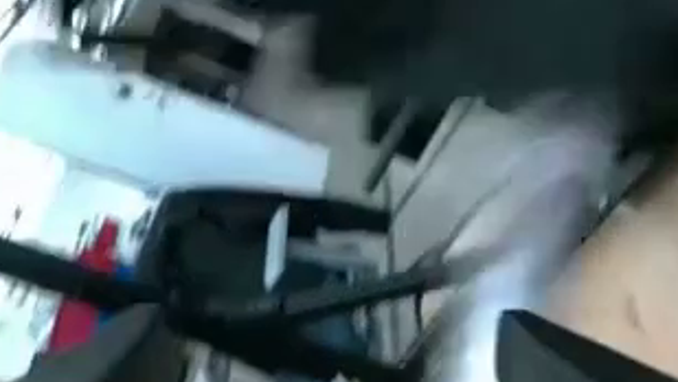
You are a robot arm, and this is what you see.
(1) farther from camera: the spot at (567, 165) than the spot at (652, 282)? Write 1 for yes and 0 for no.
Solution: 1
(2) Depth reading at the spot at (580, 253), in centimeters? Roughly is fine. Number only.
Solution: 61
(3) Nearer to camera: the spot at (20, 306), or the spot at (301, 18)?
Solution: spot at (301, 18)
(4) Okay, the spot at (244, 71) versus the spot at (207, 323): which one's closer to the camera?
Solution: spot at (207, 323)
(5) Next, the distance between the spot at (580, 253) and the spot at (652, 282). I need it in centimeters. Roughly is fine. Number only.
Solution: 9
(6) What is the distance between the spot at (20, 306) and the spot at (567, 165), measured point to point, in centimeters? Roughly is fine. Number only.
Solution: 342
